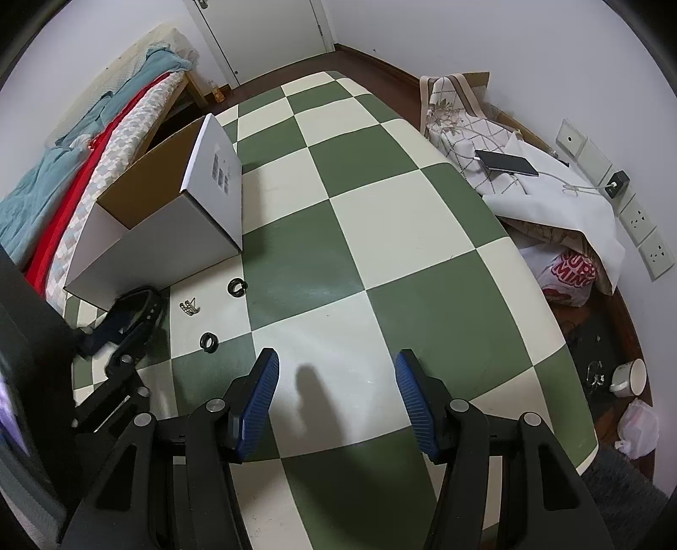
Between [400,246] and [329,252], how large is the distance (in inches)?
1.78

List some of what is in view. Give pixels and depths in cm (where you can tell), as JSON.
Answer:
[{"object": "green-and-cream checkered table", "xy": [380, 219], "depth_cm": 17.0}, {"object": "phone", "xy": [505, 162], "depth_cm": 44.9}, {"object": "cup", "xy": [631, 376]}]

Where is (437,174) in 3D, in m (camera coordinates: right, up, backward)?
(0.077, 0.086, -0.176)

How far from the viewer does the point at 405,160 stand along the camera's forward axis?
18.9 cm

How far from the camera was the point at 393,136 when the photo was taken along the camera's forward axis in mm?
205

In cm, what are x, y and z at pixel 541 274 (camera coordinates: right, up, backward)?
(43.8, 2.9, -43.2)

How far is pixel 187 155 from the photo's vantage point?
20.2cm

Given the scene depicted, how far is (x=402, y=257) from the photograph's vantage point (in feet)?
0.509

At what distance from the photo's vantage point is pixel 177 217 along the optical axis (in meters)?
0.136

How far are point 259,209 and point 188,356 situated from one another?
0.127 meters

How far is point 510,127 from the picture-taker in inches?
20.46

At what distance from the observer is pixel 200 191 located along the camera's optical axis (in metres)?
0.137

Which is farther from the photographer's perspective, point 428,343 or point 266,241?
point 266,241

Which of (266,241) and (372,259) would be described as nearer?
(372,259)

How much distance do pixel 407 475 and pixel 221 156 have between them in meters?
0.255

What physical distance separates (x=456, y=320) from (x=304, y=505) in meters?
0.136

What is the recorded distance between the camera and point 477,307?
0.132m

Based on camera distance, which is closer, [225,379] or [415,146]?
[225,379]
